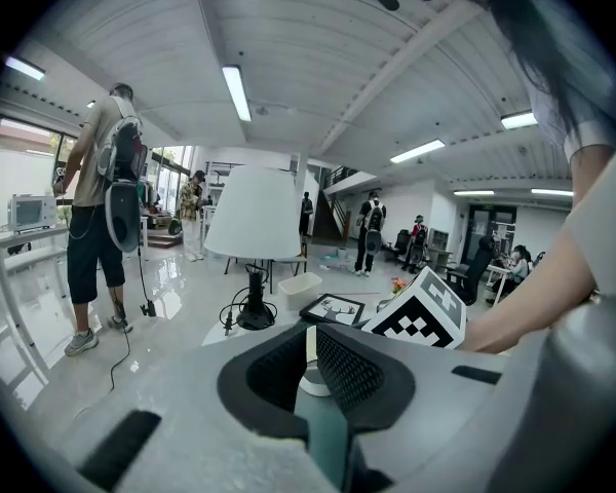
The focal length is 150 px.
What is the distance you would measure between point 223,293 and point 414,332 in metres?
1.93

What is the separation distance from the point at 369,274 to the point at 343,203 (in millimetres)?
3183

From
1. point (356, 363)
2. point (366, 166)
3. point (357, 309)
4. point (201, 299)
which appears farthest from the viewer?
point (366, 166)

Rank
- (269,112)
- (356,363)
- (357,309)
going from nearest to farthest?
1. (356,363)
2. (357,309)
3. (269,112)

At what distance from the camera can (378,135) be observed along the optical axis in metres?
2.49

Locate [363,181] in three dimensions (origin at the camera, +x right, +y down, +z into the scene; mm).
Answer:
(1731, -2036, 4465)

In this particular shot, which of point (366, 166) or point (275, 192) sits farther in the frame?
point (366, 166)

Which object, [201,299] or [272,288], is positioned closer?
[201,299]

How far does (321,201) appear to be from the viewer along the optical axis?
17.836 feet

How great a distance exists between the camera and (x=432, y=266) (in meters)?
3.61

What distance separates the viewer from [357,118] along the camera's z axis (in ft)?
7.09

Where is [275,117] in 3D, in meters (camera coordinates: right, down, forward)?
(-0.614, -2.420, 2.402)

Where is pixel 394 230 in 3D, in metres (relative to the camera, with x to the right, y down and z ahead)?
(2.854, -0.532, 4.703)

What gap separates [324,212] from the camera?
5507mm

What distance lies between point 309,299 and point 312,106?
9.568 feet

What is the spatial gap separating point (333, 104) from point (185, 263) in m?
3.54

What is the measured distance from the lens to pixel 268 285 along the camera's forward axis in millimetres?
1905

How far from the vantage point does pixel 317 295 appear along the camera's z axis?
1.615 ft

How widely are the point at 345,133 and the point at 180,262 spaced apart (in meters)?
3.92

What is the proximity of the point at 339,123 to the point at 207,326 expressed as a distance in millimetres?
3364

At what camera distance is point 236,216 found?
0.25 m

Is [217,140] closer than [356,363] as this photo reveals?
No

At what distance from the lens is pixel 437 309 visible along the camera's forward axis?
0.10 m
